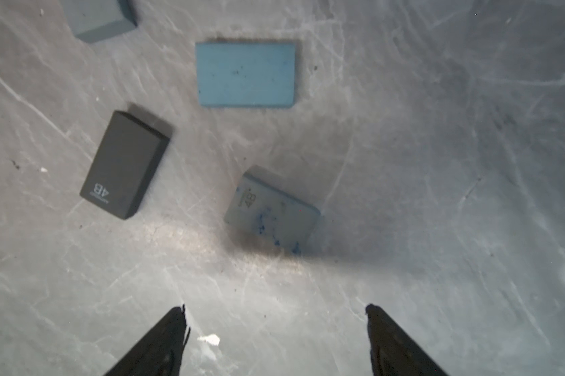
the grey eraser at (x=264, y=211) est. width (millimeters) = 24
distance from camera to the grey eraser at (x=264, y=211) (millimeters) = 114
max dimension of the grey eraser at (x=264, y=211) (millimeters) = 43
the black eraser at (x=132, y=148) len (millimeters) = 45
